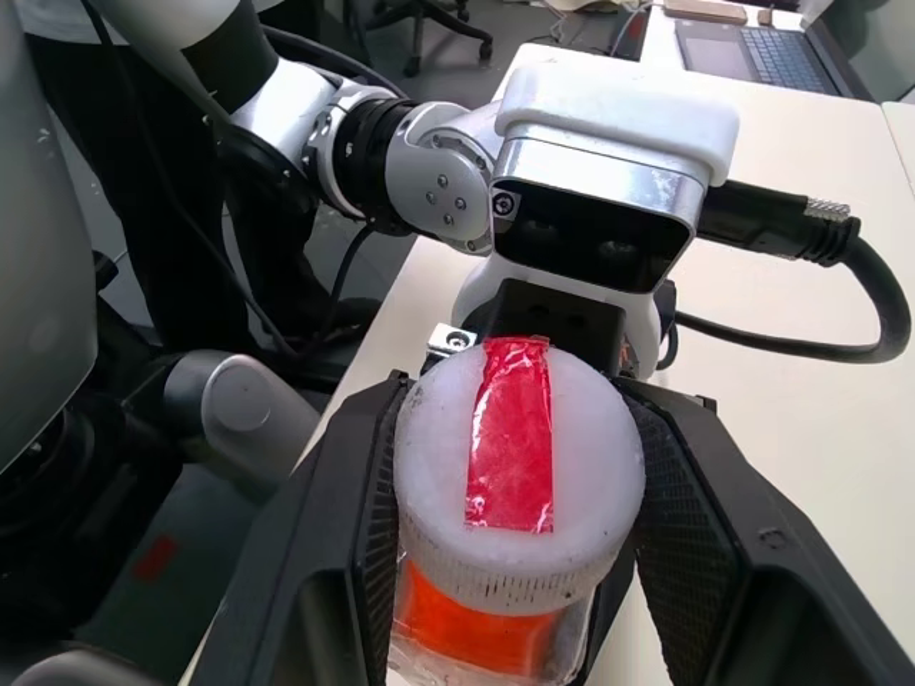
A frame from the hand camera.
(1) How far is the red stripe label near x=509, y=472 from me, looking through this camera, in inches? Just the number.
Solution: 3
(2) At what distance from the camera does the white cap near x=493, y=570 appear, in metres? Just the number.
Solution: 0.07
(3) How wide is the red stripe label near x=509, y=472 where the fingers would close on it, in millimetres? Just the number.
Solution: 11
